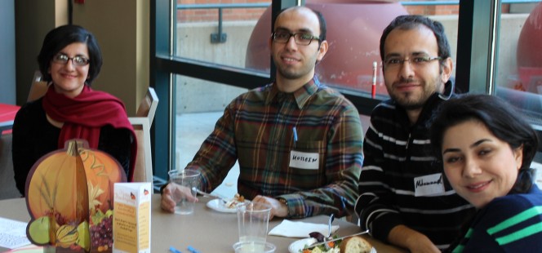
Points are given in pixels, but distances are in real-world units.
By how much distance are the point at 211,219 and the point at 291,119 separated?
2.22 feet

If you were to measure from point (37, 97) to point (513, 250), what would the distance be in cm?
342

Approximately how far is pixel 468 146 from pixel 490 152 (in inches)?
2.1

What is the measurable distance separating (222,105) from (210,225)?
3078 millimetres

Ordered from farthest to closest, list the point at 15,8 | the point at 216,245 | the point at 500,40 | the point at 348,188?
the point at 15,8 > the point at 500,40 > the point at 348,188 > the point at 216,245

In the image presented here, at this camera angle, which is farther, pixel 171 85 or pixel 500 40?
pixel 171 85

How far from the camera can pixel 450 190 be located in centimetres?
234

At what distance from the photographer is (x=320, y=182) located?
9.37 feet

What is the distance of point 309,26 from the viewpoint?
118 inches

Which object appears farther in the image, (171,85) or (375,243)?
(171,85)

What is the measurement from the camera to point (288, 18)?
3.00 m

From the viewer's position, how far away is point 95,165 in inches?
78.2

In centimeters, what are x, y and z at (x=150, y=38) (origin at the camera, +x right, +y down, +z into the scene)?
(-89, -65, 548)

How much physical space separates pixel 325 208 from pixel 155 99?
1.39 m

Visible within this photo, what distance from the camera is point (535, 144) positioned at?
1755mm

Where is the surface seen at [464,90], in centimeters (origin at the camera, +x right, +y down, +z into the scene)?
(82, -15, 316)

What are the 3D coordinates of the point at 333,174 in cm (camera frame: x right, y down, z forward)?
(23, 18, 279)

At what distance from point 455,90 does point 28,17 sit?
495cm

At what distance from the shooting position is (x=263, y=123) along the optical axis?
301cm

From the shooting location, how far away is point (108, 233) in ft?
6.45

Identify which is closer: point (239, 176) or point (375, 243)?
point (375, 243)

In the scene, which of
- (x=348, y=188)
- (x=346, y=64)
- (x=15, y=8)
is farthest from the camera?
(x=15, y=8)

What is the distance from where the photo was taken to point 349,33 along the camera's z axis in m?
3.94
